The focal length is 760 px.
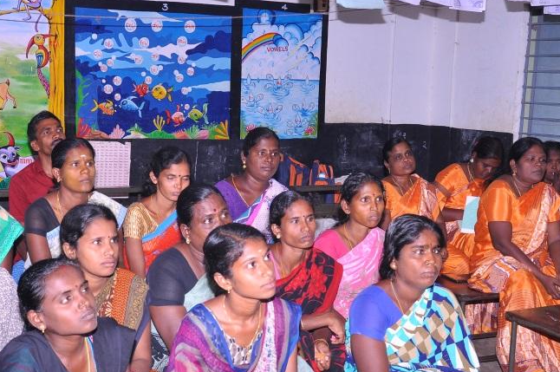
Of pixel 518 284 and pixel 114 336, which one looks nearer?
pixel 114 336

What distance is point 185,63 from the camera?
8.03 meters

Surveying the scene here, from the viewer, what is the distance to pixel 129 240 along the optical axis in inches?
165

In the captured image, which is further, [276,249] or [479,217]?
[479,217]

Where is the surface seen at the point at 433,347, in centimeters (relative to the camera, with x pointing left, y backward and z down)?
(-66, -328, 69)

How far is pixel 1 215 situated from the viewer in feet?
13.5

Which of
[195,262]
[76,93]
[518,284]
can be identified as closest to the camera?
[195,262]

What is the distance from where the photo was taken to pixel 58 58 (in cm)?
736

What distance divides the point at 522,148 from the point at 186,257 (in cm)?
314

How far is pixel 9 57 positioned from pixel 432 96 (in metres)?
5.29

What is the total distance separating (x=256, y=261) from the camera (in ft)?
9.03

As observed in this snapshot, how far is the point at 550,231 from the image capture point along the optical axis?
5.72 meters

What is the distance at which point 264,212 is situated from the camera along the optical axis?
4862mm

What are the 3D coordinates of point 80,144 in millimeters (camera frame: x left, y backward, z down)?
(1166, -4370, -244)

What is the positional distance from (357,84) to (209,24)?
6.94 ft

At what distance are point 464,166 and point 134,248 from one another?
376cm

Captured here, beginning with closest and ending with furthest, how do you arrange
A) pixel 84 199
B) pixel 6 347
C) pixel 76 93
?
pixel 6 347 → pixel 84 199 → pixel 76 93

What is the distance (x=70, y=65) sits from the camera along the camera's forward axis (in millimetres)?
7429

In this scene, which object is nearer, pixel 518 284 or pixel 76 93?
pixel 518 284

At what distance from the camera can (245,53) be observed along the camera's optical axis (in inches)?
330

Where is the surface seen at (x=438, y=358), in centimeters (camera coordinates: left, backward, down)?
(-68, -330, 74)

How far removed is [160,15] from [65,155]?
3.86 m

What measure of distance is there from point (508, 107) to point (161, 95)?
3.94m
